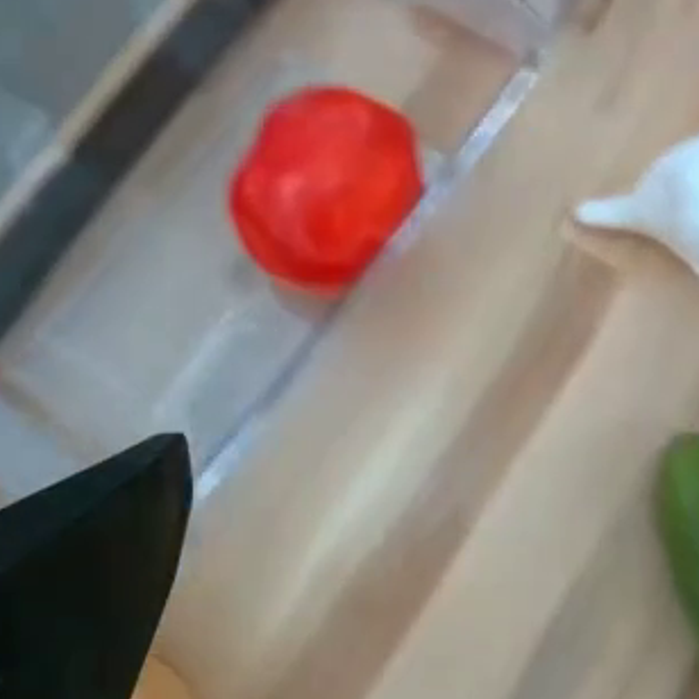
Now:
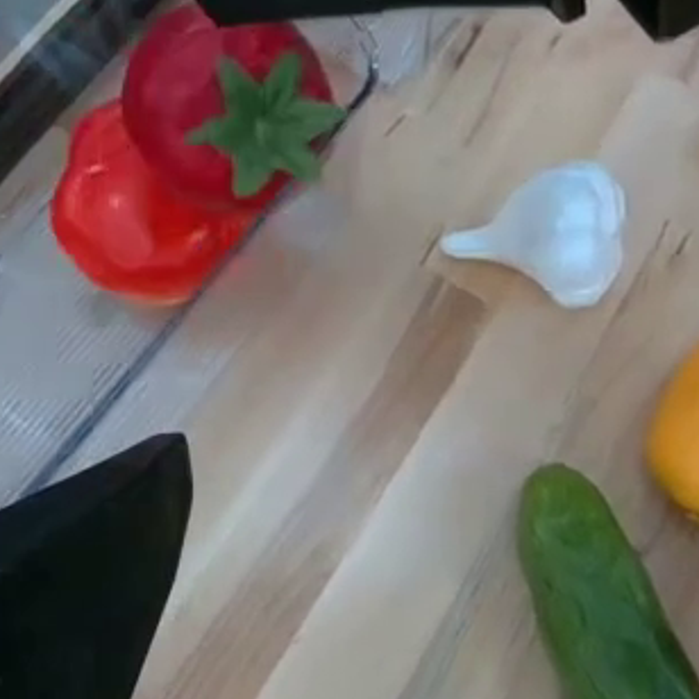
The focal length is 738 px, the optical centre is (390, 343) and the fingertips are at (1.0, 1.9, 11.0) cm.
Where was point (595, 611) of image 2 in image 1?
out of view
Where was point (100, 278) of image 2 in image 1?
[267, 260]
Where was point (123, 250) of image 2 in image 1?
[293, 236]
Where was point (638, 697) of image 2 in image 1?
out of view
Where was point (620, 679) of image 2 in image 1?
out of view
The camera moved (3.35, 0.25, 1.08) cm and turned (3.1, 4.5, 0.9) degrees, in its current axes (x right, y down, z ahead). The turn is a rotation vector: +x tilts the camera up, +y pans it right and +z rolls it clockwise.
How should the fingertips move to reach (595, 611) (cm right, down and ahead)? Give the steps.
Same point in image 1: out of view, so can't triangulate
Depth by eye ≈ 24.7 cm
Right of the camera = (x - centre x) * depth / focal length = (595 - 390) * 24.7 / 738 = 6.9 cm
Down from the camera = (y - centre y) * depth / focal length = (611 - 343) * 24.7 / 738 = 9.0 cm
Offset = (right, down, depth) - fingertips = (6.9, 9.0, 24.7) - (1.0, 1.9, 11.0) = (5.9, 7.1, 13.7) cm
Between the fingers? no
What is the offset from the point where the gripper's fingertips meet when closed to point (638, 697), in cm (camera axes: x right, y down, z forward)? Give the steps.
Same point in image 1: out of view, so can't triangulate
Depth by eye ≈ 23.7 cm
Right of the camera ≈ 8.1 cm
Down from the camera ≈ 11.5 cm
Offset = (right, down, depth) - fingertips = (8.1, 11.5, 23.7) - (1.0, 1.9, 11.0) = (7.1, 9.6, 12.7) cm
Between the fingers? no
